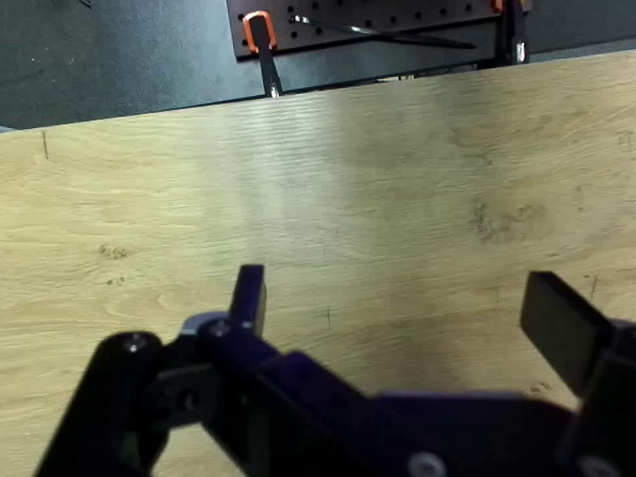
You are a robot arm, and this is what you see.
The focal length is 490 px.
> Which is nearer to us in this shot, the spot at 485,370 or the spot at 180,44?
the spot at 485,370
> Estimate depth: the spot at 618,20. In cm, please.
about 120.2 cm
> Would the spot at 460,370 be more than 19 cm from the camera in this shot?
yep
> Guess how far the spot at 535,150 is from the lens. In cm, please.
about 43.9 cm
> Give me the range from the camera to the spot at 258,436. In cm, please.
about 9.8 cm
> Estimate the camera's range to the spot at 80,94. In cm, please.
about 125.8 cm
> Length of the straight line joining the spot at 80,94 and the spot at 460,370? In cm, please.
about 121.6 cm
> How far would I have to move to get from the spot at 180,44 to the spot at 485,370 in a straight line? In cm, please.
about 114.1 cm
